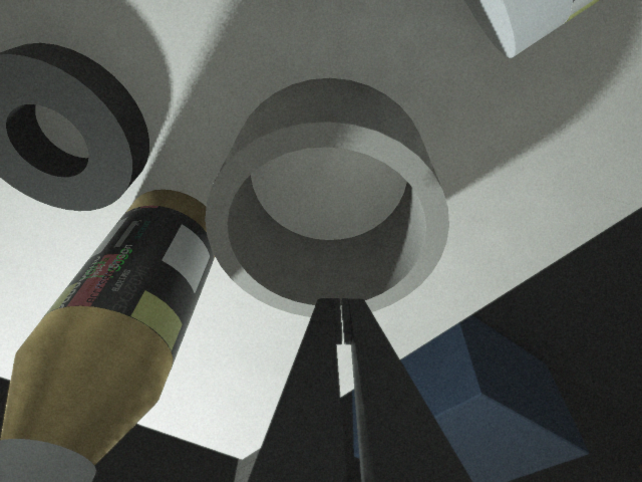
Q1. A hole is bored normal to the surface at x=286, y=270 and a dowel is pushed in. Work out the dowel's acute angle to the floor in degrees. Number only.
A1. 0

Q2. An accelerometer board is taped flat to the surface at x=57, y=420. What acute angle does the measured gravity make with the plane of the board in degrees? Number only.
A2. 25

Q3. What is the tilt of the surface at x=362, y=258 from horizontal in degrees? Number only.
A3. 90

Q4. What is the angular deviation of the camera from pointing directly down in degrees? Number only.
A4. 38

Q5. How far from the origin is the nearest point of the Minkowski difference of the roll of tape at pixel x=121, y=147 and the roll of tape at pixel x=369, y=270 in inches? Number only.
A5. 1.5

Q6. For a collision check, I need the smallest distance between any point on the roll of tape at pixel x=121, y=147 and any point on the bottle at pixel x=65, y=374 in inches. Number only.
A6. 0.3

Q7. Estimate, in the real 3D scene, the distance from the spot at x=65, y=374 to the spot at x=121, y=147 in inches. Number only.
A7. 3.5

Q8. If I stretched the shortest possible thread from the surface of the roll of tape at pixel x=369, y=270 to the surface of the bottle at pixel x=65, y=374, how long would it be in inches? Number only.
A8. 0.7

